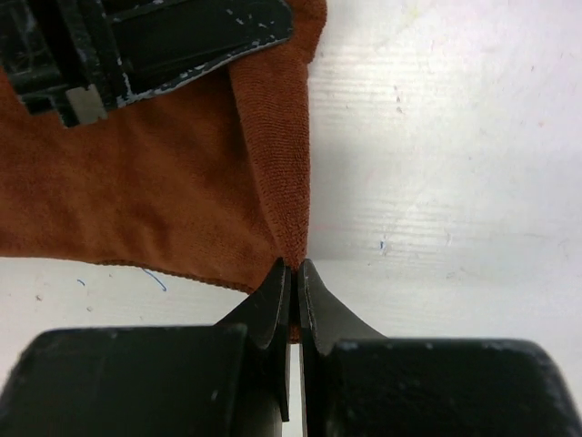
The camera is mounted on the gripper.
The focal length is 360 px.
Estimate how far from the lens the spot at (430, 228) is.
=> Roughly 19.8 cm.
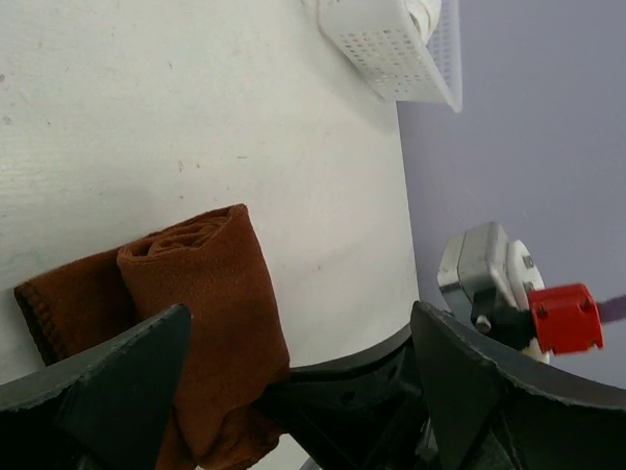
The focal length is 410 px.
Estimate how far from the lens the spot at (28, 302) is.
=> Roughly 17.9 cm.
